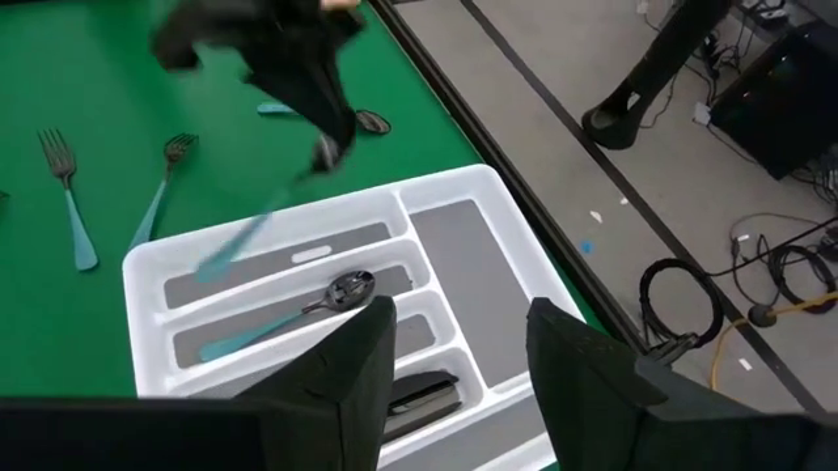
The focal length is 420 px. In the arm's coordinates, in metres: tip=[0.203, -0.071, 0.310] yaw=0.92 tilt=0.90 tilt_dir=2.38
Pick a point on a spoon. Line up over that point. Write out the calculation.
Spoon: pixel (350, 288)
Going straight down, the gripper lands at: (386, 435)
Gap right in the picture: about -0.042 m
Gap up in the picture: about 0.131 m
Picture right, in the arm's axes = (cos(yaw), sin(yaw)) = (cos(0.92), sin(0.92)) = (0.606, 0.796)
Picture up, in the arm's axes = (-sin(yaw), cos(yaw)) = (-0.796, 0.606)
Move = gap right * picture right + gap up * picture up = -0.042 * (0.606, 0.796) + 0.131 * (-0.796, 0.606) = (-0.130, 0.046) m
New position = tip + move = (0.203, -0.071) + (-0.130, 0.046) = (0.073, -0.025) m
Distance to move = sqrt((-0.130)^2 + 0.046^2) = 0.138 m
Lined up before the move (within 0.02 m)? 0.138 >= 0.02, so no
